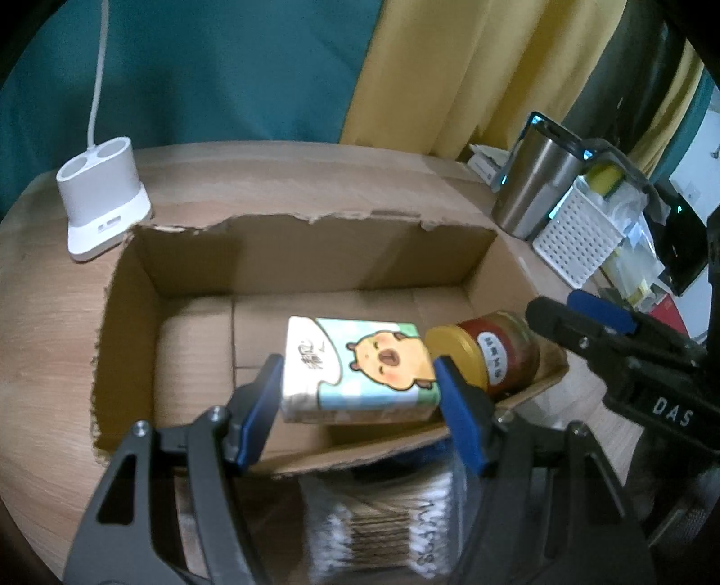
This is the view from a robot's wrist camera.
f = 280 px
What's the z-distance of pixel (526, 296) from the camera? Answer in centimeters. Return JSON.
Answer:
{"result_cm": 17.4}
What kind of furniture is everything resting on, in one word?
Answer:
Table
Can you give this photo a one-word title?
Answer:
Grasping
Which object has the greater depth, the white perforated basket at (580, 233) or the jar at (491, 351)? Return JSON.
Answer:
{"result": "white perforated basket"}
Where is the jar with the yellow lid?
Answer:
In the cardboard box
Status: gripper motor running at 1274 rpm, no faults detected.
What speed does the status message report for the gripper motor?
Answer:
The gripper motor is running at 1274 rpm.
